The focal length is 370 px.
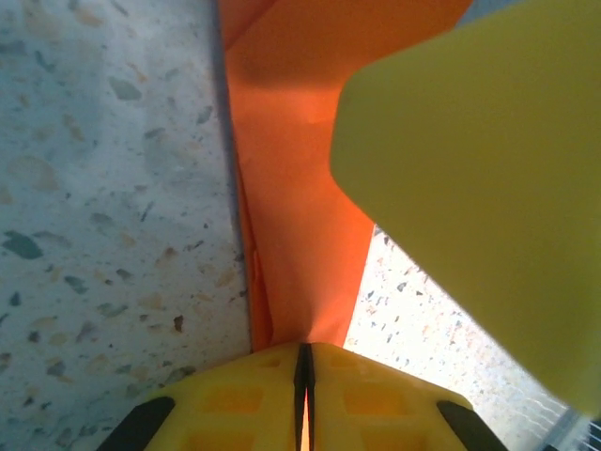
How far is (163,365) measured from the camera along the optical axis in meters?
0.071

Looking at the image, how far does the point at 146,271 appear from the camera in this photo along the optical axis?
63 mm

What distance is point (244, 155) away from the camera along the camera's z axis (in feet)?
0.222

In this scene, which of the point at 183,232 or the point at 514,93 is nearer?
the point at 514,93

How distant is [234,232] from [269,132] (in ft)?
0.067

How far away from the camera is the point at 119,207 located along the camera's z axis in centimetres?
5.8

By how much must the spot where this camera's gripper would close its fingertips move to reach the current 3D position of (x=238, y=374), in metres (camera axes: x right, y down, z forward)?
(-0.014, -0.005, -0.021)

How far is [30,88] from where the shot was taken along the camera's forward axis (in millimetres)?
47

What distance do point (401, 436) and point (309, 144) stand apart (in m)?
0.055

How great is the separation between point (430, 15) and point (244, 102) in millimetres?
53

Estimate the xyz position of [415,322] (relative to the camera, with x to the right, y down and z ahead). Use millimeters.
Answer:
(41, 34, 128)

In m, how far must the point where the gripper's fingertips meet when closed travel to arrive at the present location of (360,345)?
0.025

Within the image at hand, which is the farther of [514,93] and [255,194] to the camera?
[255,194]

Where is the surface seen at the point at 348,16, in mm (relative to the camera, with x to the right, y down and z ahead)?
(10, -41, 72)

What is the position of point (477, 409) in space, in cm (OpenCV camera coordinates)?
(9.9, 10.3, 20.3)

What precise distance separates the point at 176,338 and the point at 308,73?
0.188 ft

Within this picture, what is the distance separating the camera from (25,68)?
46 millimetres

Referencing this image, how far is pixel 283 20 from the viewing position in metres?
0.064

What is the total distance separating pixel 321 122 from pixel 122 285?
1.93 inches

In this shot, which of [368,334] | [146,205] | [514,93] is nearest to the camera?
[514,93]

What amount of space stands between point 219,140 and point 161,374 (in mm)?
46

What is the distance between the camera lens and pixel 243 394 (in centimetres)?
7.0

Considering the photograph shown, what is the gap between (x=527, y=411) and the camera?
282mm

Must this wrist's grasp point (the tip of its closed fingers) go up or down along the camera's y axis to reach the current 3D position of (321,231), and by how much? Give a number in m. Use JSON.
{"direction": "up", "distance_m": 0.033}

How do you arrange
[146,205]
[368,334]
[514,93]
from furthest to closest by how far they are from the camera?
[368,334] → [146,205] → [514,93]

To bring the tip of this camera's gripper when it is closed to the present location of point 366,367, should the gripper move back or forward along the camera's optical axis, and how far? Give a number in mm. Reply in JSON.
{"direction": "back", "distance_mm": 19}

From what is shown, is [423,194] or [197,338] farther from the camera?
[197,338]
